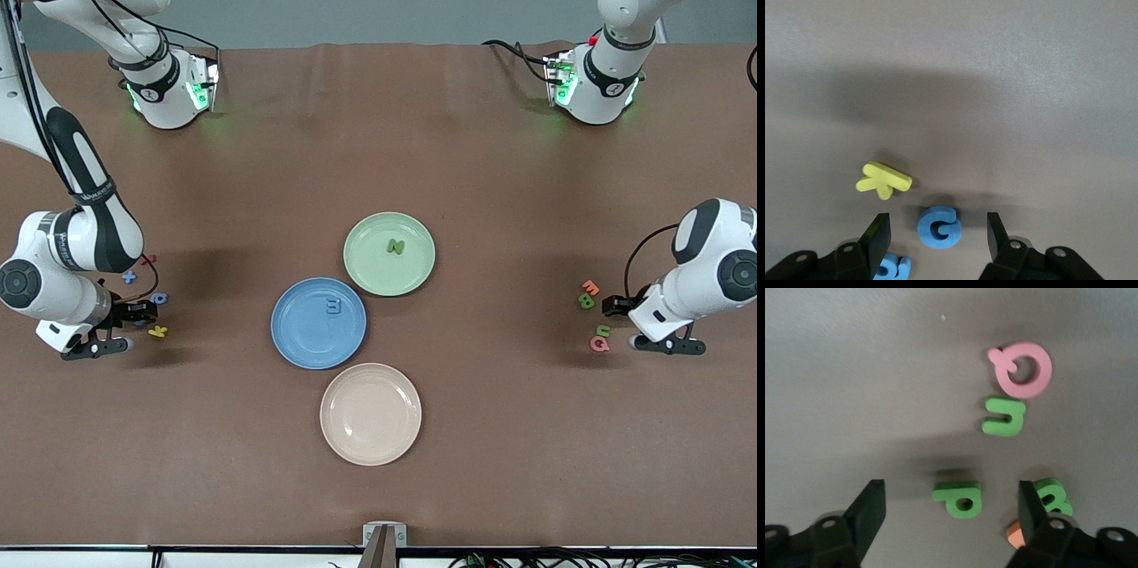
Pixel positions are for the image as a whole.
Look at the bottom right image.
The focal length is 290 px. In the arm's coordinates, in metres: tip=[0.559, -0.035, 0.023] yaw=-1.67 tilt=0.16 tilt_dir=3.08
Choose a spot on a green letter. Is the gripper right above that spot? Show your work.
Green letter: pixel (960, 498)
Spot straight below the gripper: (953, 474)
Error right in the picture ≈ 0.004 m
Error up in the picture ≈ -0.018 m
Picture right, in the arm's axes = (cos(yaw), sin(yaw)) = (cos(-1.67), sin(-1.67)) = (-0.099, -0.995)
Picture up, in the arm's axes = (-sin(yaw), cos(yaw)) = (0.995, -0.099)
Move = error right × picture right + error up × picture up = 0.004 × (-0.099, -0.995) + (-0.018) × (0.995, -0.099) = (-0.018, -0.002) m
Goal = tip + move = (0.559, -0.035) + (-0.018, -0.002) = (0.541, -0.037) m
Distance to move = √((-0.018)² + (-0.002)²) = 0.018 m
Lined up (within 0.02 m)? 0.018 < 0.02, so yes
